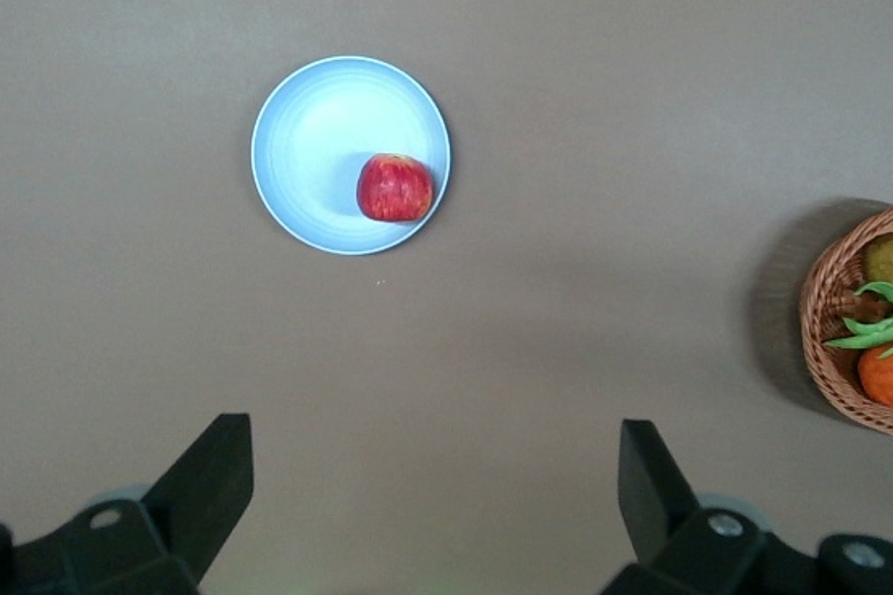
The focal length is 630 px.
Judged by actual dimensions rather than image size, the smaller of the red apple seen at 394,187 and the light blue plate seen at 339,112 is the red apple.
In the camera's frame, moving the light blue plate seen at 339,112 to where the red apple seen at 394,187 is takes 2.5 inches right, 3.1 inches down and 2.0 inches back.
